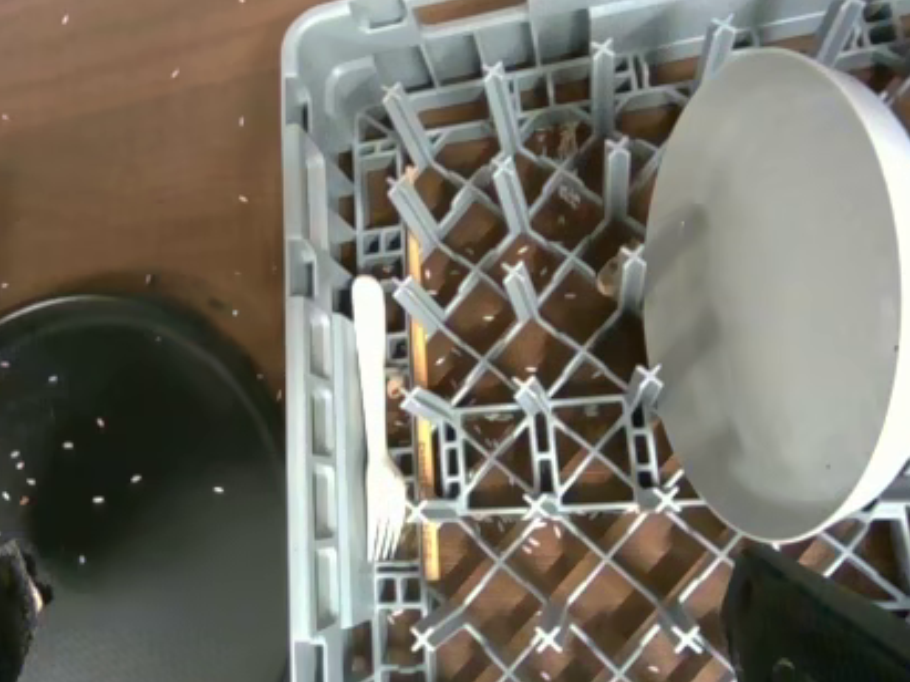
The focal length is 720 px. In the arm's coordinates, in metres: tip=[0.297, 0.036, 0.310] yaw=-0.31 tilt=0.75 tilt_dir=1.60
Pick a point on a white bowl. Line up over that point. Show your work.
White bowl: pixel (795, 251)
Spot straight below the gripper: (543, 533)
Offset right in the image ≈ 0.104 m
Offset up in the image ≈ 0.098 m
Image right, in the arm's axes = (cos(yaw), sin(yaw)) = (cos(-0.31), sin(-0.31)) = (0.952, -0.305)
Image up, in the arm's axes = (-sin(yaw), cos(yaw)) = (0.305, 0.952)
Move = offset right · image right + offset up · image up = 0.104 · (0.952, -0.305) + 0.098 · (0.305, 0.952) = (0.129, 0.062) m
Target = tip + move = (0.297, 0.036) + (0.129, 0.062) = (0.426, 0.098) m
Distance to move = √(0.129² + 0.062²) = 0.143 m
Lined up already (within 0.02 m)? 0.143 ≥ 0.02, so no
